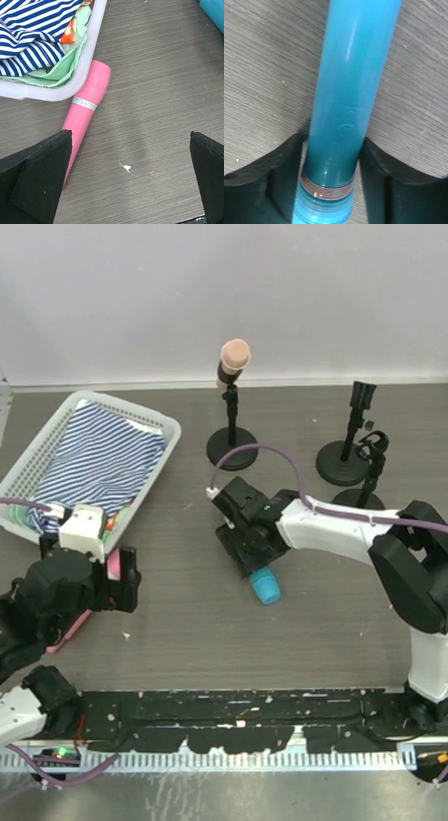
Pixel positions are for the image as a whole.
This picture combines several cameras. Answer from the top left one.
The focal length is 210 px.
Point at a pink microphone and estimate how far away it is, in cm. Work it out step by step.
Pixel: (85, 105)
Edges: (67, 115), (88, 125)
Size in pixels = sqrt((88 - 67)**2 + (125 - 115)**2) = 23 px
True size ~ 3.2 cm
Depth = focal length * true size / size in pixels = 210 * 3.2 / 23 = 29.2 cm
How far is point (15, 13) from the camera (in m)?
0.28
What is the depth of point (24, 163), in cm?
8.5
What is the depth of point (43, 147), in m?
0.11
